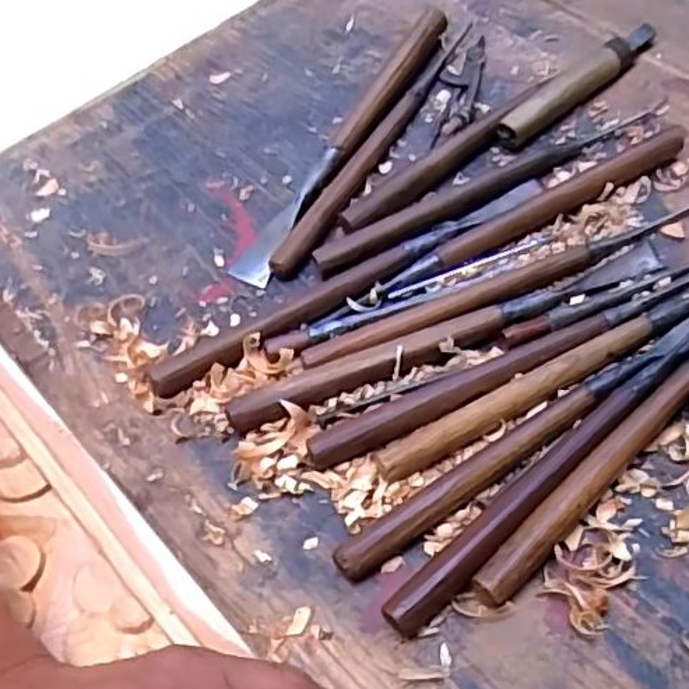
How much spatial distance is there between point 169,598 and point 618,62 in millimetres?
448

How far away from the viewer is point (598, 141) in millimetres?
500

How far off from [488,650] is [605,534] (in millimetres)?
78

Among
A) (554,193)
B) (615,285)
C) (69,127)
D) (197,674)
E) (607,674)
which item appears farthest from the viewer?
(69,127)

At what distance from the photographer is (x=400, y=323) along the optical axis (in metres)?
0.429

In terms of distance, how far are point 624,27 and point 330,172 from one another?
0.811 ft

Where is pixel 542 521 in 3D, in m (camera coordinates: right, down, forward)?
(0.089, 0.080, 0.334)

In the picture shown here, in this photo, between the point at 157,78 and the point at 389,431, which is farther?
the point at 157,78

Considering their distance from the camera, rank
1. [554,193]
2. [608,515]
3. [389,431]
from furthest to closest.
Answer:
[554,193] → [389,431] → [608,515]

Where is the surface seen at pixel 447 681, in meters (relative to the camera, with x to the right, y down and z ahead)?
(0.044, 0.144, 0.314)

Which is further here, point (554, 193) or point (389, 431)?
point (554, 193)

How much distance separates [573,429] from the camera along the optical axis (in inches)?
14.48

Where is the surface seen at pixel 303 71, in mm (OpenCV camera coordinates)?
(-25, -193, 598)

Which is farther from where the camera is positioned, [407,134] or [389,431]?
[407,134]

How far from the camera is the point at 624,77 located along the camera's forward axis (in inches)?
21.06

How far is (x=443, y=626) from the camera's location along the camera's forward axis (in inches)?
12.99

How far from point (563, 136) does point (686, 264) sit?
0.422 feet

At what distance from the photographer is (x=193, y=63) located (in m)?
0.629

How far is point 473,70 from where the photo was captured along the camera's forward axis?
22.21 inches

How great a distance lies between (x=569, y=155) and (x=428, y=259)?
0.125 metres

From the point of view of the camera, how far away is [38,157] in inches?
23.04

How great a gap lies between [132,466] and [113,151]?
0.857 ft

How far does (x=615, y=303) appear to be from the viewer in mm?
416
